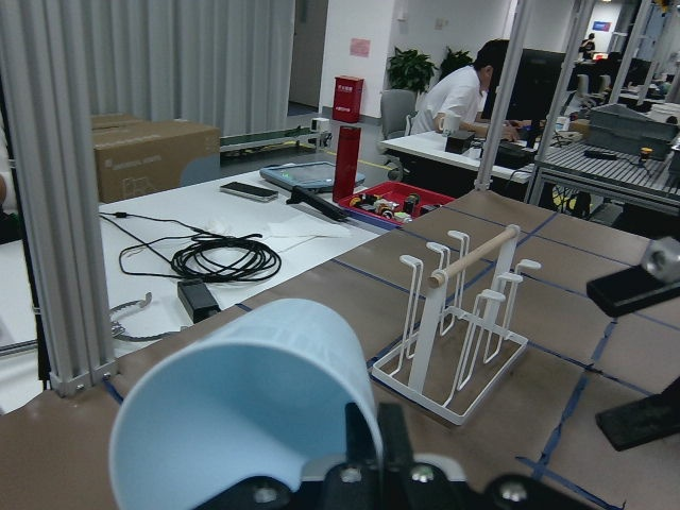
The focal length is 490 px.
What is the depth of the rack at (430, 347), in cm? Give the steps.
Actual size ≈ 20.5 cm
Edge pixels: (435, 412), (476, 248)
Apparent size = √((476 - 435)² + (412 - 248)²) = 169 px
Distance from the camera = focal length · actual size / apparent size = 490 · 20.5 / 169 = 59.4 cm
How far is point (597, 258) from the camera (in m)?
1.090
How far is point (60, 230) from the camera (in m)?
0.476
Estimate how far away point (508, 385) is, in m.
0.662
